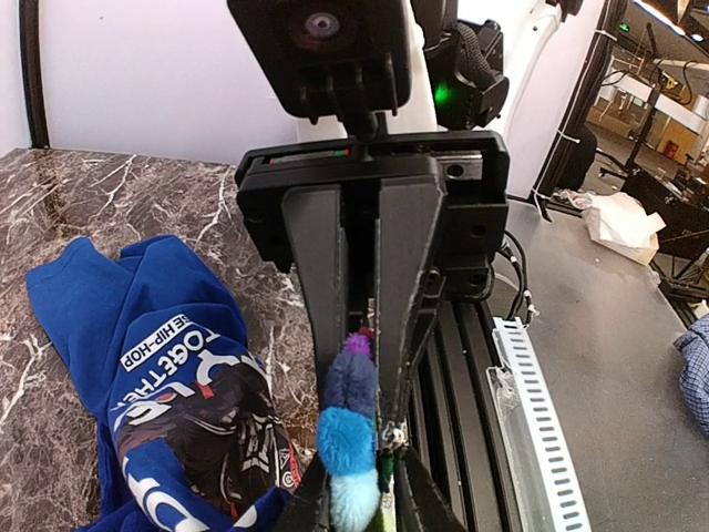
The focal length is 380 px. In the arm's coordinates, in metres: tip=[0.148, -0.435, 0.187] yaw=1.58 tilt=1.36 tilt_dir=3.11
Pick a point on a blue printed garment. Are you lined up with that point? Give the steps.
Blue printed garment: pixel (146, 329)
Spot straight below the gripper: (357, 465)
Error right in the image ≈ -0.129 m
Error up in the image ≈ 0.121 m
Image right, in the arm's axes = (cos(yaw), sin(yaw)) = (cos(1.58), sin(1.58)) = (-0.009, 1.000)
Image up, in the arm's axes = (-sin(yaw), cos(yaw)) = (-1.000, -0.009)
Move = error right × image right + error up × image up = -0.129 × (-0.009, 1.000) + 0.121 × (-1.000, -0.009) = (-0.120, -0.130) m
Target = tip + move = (0.148, -0.435) + (-0.120, -0.130) = (0.028, -0.565) m
Length of the move = √((-0.120)² + (-0.130)²) = 0.177 m
Lined up (within 0.02 m)? 0.177 ≥ 0.02, so no
